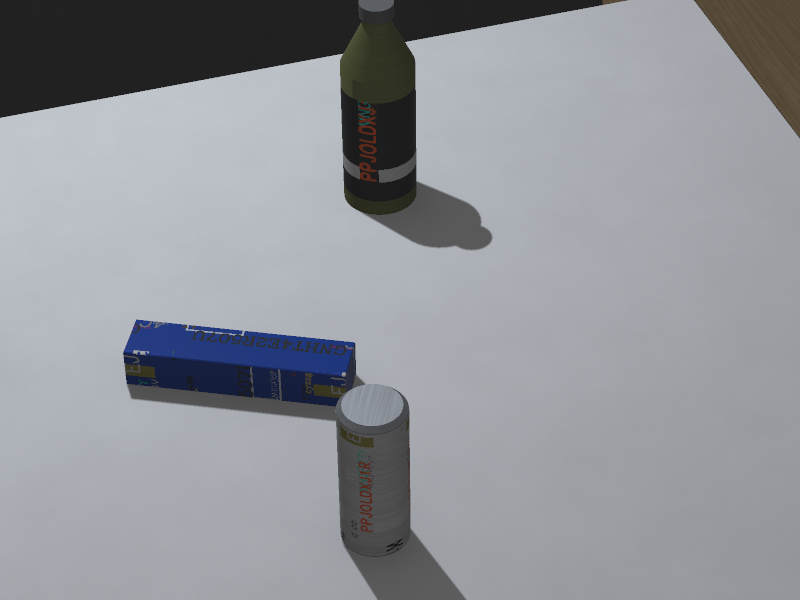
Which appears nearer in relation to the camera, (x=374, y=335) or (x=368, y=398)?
(x=368, y=398)

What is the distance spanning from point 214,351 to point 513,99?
18.65 inches

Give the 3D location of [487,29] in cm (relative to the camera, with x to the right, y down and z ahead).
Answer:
(8.6, -26.6, 229.1)

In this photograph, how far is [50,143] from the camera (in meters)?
2.154

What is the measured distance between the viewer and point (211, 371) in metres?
1.872

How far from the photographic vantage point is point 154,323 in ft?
6.239

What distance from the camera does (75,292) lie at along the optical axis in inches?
78.28

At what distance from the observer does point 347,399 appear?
168.2cm

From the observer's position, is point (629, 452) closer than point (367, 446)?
No

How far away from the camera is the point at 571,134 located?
7.070ft

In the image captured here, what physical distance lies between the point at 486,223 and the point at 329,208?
141 millimetres

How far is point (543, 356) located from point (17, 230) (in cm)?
48.8

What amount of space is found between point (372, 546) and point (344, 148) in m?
0.444

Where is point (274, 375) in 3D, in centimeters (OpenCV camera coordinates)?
(-10.0, 6.0, 186.3)

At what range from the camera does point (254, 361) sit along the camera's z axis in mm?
1864

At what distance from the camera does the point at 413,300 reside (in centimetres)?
197.5
